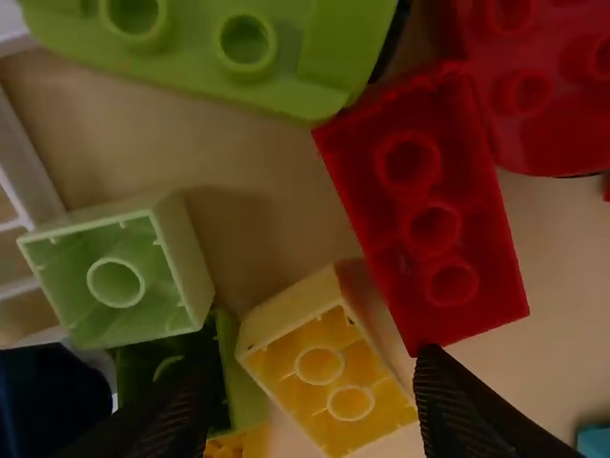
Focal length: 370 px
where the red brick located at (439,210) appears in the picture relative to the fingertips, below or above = above
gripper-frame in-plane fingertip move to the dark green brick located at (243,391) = left by 21 millimeters / down by 18 millimeters
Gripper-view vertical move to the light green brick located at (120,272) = up
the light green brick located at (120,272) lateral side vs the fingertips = left
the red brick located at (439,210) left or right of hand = right
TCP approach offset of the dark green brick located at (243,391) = 8 millimeters
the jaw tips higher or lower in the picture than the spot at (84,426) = higher
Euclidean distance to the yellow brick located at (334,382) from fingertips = 12 millimeters
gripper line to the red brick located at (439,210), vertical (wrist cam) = up by 39 millimeters
